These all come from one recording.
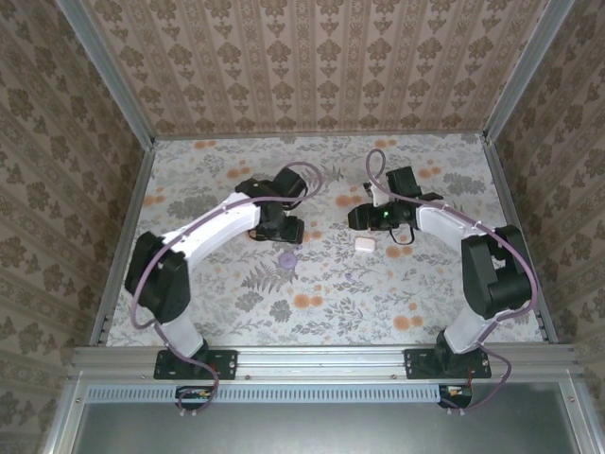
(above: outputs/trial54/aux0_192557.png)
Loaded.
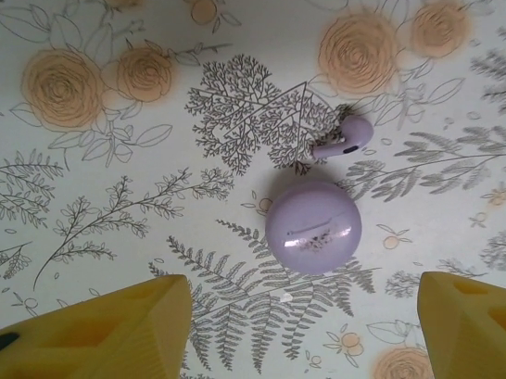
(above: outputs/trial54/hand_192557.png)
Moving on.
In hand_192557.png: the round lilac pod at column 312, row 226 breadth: 48 millimeters
